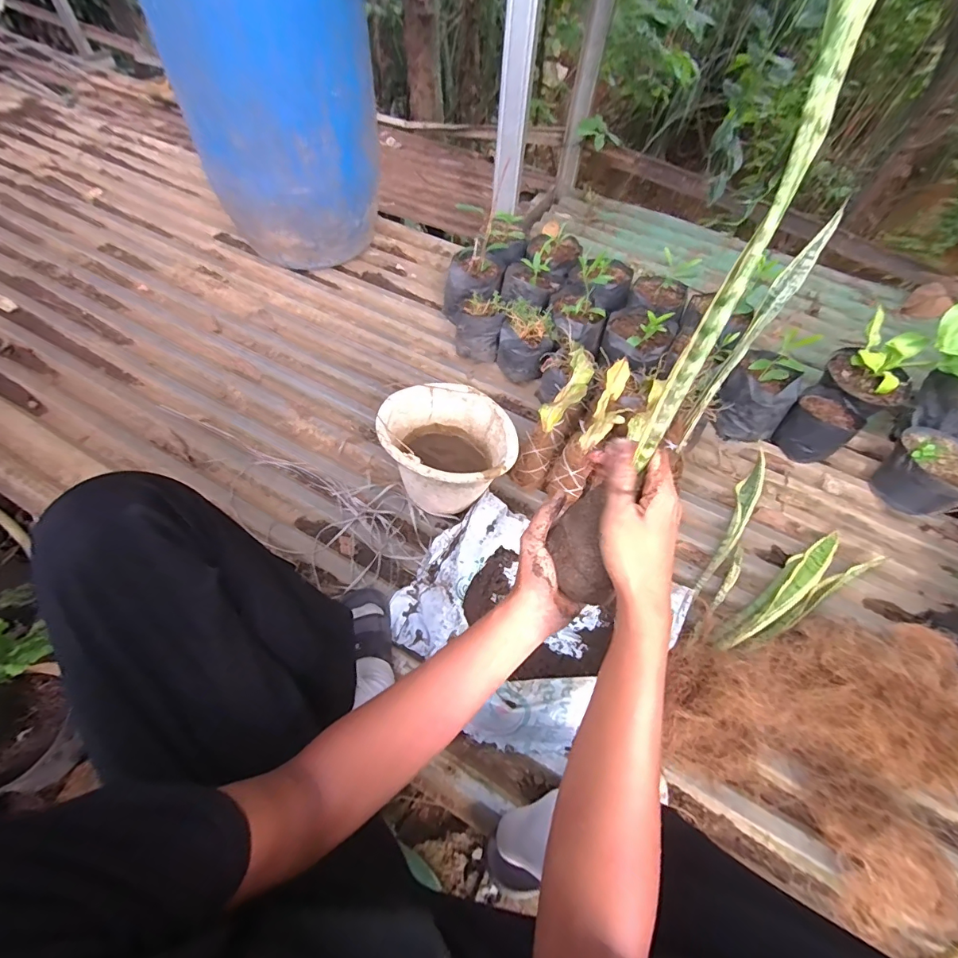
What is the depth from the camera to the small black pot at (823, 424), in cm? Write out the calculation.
Opposite edges: (844, 396), (787, 458)
True size parallel to the image plane ≈ 18.6 cm
Apparent size = √((844 − 787)² + (458 − 396)²) = 84 px
Focal length ≈ 450 px
Depth = focal length × true size ÷ apparent size = 450 × 18.6 ÷ 84 = 99.6 cm
